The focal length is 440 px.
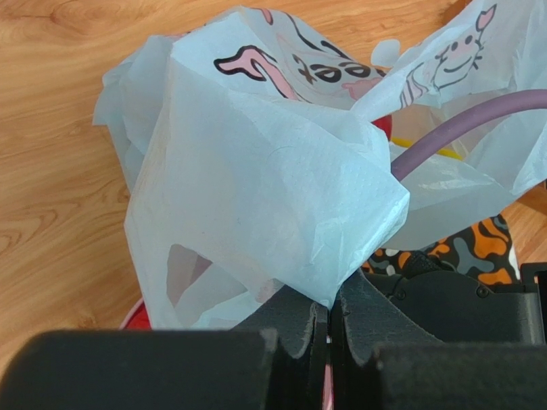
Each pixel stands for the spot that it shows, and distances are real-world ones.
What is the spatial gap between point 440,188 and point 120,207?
0.31 m

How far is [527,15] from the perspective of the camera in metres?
0.16

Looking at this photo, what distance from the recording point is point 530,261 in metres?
0.59

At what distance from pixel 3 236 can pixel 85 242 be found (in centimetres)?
5.8

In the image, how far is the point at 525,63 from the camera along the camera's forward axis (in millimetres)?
161

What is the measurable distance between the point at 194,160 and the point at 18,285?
300 millimetres

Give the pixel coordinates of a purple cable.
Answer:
(543, 100)

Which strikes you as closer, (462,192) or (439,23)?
(462,192)

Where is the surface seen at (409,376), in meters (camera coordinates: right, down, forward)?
(0.010, 0.013, 0.032)

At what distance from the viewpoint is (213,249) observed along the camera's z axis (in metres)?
0.14

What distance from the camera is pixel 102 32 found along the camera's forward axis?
441mm

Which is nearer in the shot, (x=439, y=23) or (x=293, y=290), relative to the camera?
(x=293, y=290)

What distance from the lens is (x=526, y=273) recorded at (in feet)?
0.77

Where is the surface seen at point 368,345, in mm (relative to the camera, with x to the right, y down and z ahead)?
(16, 23, 71)

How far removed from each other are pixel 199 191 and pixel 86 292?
0.950 feet

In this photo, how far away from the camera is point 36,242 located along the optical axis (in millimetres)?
381

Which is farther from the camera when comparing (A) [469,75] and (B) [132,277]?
(B) [132,277]

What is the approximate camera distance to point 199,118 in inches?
5.27
